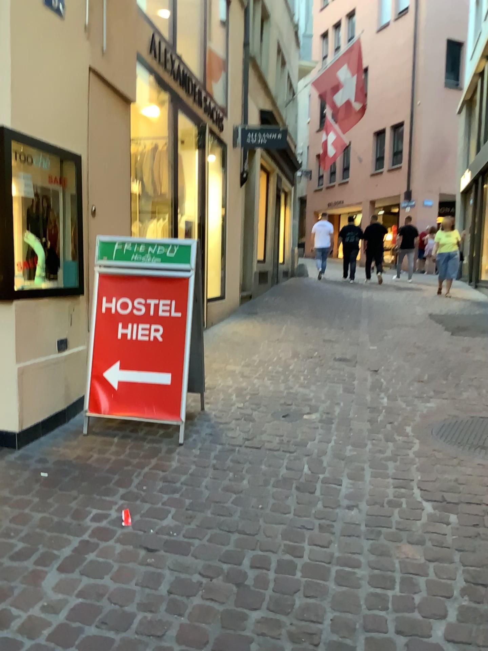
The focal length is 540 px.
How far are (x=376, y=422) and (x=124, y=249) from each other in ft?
6.26

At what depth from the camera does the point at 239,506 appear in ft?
7.79

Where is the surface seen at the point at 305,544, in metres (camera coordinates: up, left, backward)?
(-0.88, -0.24, -2.10)

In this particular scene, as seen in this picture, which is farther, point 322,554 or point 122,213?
point 122,213

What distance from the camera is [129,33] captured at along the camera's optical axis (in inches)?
160

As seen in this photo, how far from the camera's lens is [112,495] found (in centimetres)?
243

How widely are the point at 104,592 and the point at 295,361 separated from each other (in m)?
3.25

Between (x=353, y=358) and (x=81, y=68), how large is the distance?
3.23m

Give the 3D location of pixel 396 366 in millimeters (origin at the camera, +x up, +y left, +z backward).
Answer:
(-420, -1348, -4742)

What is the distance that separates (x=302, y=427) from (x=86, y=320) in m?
1.57

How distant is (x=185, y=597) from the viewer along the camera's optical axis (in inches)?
70.2

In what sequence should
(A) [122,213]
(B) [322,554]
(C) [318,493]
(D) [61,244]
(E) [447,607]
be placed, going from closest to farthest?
(E) [447,607], (B) [322,554], (C) [318,493], (D) [61,244], (A) [122,213]

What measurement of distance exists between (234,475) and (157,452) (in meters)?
0.49

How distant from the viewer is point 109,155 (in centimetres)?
376

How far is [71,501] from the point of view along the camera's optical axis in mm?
2367

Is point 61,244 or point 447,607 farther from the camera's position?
point 61,244

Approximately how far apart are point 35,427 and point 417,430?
226cm

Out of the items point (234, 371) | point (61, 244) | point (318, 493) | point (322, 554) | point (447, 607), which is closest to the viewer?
point (447, 607)

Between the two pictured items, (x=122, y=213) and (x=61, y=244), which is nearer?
(x=61, y=244)

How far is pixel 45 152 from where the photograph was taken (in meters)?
3.20

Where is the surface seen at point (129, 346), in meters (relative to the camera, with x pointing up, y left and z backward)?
(-0.16, 0.67, -3.20)

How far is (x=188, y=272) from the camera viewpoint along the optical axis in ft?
10.4

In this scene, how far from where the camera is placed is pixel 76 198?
139 inches
